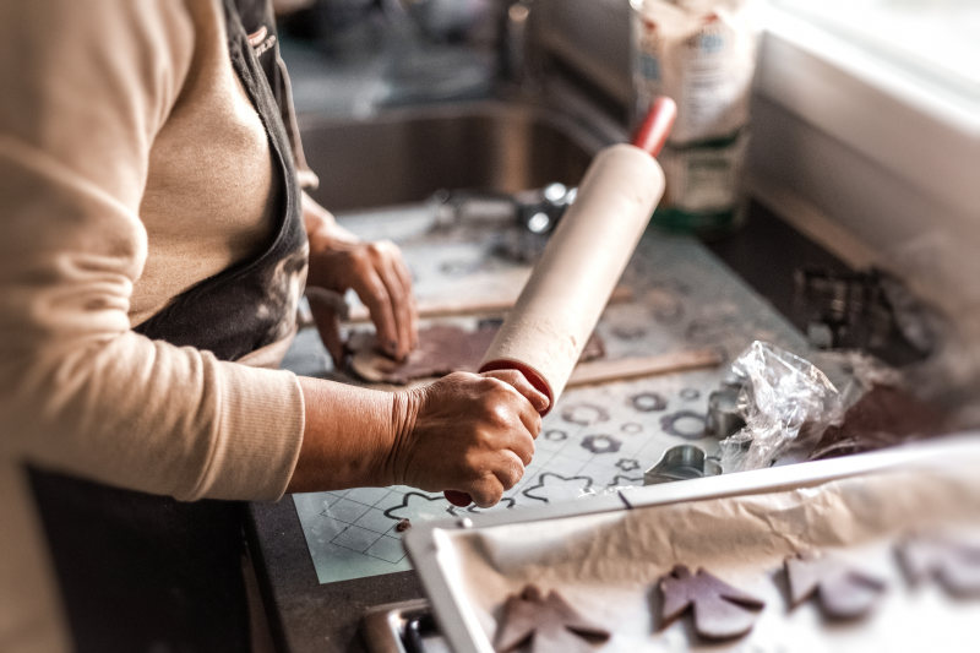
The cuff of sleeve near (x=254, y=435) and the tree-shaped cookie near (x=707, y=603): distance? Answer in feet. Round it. 1
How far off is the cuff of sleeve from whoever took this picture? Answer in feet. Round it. 4
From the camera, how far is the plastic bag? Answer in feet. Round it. 4
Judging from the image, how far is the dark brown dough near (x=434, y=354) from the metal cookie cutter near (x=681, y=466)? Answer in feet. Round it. 1
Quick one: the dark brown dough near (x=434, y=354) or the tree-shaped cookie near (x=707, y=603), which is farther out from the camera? dark brown dough
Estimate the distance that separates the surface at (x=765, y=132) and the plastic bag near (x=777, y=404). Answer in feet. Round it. 2
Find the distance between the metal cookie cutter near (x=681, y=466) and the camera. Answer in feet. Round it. 4
